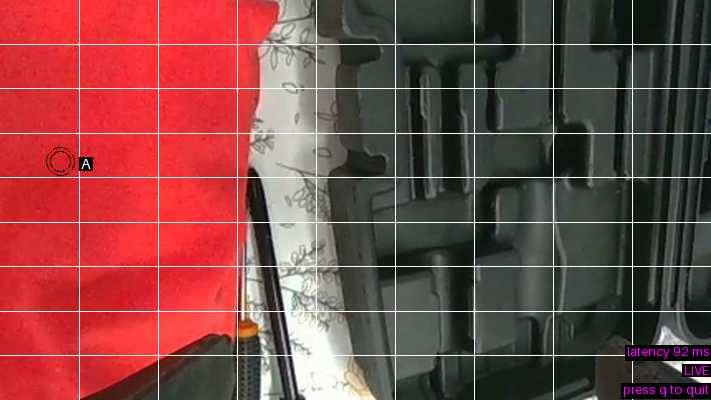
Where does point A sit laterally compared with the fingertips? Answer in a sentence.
Lining my fingers up with point A takes a sideways move of 3.3 inches to the left.
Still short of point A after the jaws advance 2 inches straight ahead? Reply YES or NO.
NO
